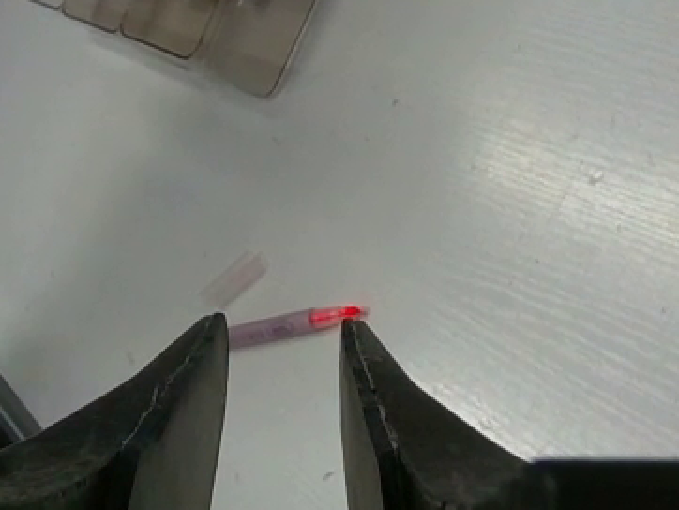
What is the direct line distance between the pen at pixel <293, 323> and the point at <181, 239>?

The distance of the pen at pixel <293, 323> from the point at <181, 239> is about 11 cm.

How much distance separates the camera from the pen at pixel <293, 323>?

In camera coordinates, the pen at pixel <293, 323> has a depth of 37 cm.

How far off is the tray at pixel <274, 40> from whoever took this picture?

The picture puts the tray at pixel <274, 40> at a depth of 42 cm.

